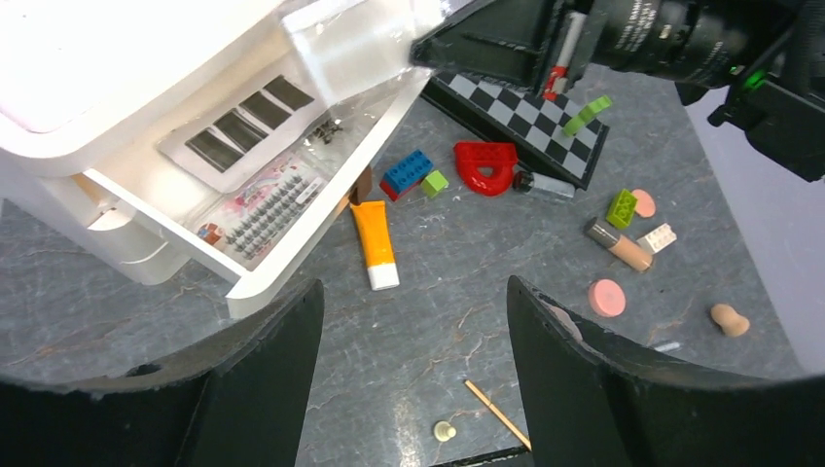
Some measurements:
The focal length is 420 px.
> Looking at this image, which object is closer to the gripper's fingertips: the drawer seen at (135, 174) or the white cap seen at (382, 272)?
drawer
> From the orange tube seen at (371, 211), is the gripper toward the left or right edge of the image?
right
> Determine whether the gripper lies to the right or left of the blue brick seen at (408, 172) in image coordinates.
right
